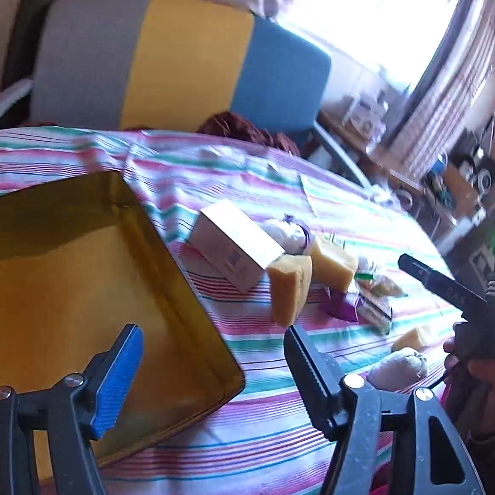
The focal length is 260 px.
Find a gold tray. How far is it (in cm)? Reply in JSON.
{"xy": [29, 282], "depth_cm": 22.5}
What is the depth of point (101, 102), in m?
0.745
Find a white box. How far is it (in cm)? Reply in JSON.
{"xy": [224, 235], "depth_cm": 27.8}
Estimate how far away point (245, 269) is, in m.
0.279
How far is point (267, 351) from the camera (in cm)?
25.8
